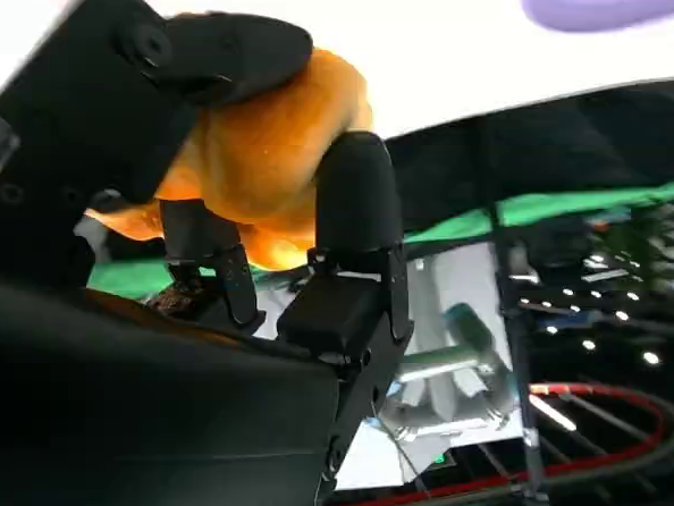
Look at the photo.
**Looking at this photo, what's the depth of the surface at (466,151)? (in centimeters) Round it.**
78 centimeters

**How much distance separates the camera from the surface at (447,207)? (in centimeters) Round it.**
77 centimeters

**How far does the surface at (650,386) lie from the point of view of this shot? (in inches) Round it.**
179 inches

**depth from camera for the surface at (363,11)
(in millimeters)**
231 millimeters

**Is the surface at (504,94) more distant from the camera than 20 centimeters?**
yes

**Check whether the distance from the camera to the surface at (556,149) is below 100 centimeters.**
yes

